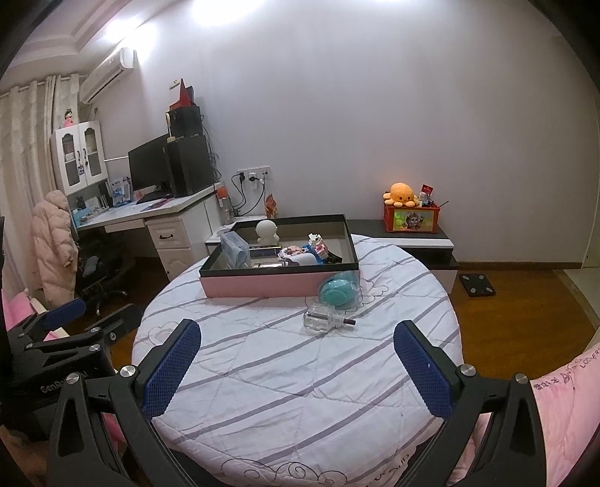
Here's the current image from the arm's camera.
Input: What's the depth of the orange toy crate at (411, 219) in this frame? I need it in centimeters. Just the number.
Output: 120.6
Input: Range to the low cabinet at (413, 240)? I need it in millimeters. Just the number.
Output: 1158
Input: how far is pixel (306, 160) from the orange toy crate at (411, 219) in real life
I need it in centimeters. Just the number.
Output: 73.8
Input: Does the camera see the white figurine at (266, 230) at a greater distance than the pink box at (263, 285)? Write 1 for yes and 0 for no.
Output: 1
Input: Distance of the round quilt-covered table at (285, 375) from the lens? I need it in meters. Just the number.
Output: 0.256
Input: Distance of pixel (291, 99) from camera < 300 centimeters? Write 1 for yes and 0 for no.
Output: 1
